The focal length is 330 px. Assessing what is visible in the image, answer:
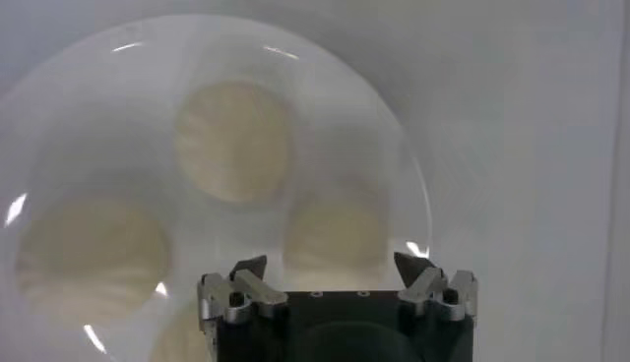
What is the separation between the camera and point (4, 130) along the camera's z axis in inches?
7.53

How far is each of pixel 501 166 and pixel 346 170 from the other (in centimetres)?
14.8

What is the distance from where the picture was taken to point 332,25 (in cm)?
25.2

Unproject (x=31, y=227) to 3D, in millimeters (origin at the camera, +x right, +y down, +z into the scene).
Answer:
(-183, 26, 204)

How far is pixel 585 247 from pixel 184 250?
1.204ft

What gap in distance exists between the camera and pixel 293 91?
9.29 inches

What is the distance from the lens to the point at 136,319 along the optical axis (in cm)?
22.5

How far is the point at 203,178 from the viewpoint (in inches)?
9.13

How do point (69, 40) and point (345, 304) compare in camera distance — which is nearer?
point (345, 304)

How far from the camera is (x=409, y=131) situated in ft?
0.88

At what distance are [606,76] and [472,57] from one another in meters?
0.15

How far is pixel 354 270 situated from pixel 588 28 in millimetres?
315

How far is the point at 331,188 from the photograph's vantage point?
0.25 m

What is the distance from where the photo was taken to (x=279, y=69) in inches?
9.07

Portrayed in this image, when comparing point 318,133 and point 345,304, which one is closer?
point 345,304

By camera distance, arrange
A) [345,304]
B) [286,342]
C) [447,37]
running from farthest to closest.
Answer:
[447,37]
[345,304]
[286,342]

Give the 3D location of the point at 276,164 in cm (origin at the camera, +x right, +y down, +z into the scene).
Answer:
(-3.1, -1.7, 24.2)

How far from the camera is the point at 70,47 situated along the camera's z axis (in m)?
0.20

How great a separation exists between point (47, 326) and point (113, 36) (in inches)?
7.57

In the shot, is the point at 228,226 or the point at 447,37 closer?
the point at 228,226

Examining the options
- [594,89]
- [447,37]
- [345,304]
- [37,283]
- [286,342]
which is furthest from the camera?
[594,89]

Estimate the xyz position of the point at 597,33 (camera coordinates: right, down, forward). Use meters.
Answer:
(0.265, -0.145, 0.305)

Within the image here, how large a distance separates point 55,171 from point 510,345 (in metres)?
0.39
